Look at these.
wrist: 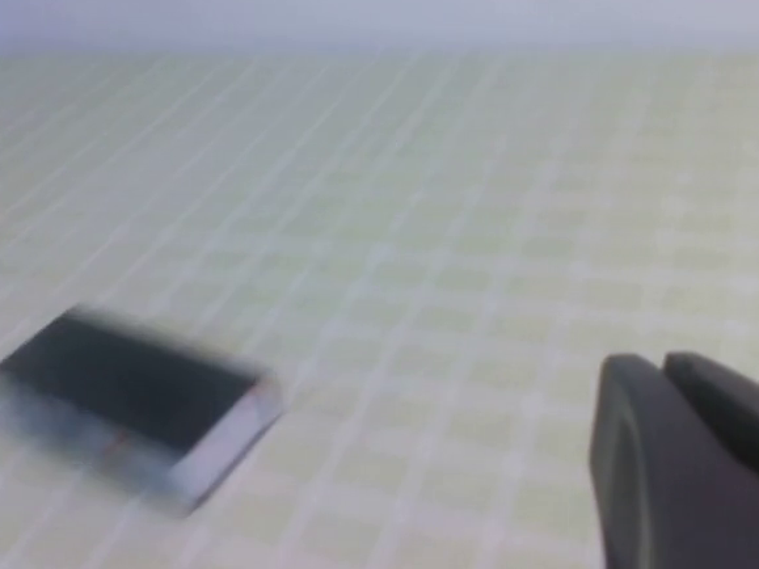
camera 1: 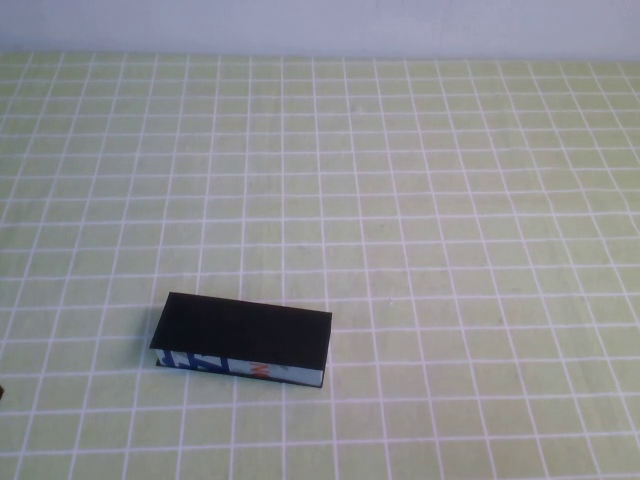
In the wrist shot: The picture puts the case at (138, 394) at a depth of 458 millimetres.
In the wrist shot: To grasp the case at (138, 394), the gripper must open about 83 millimetres.
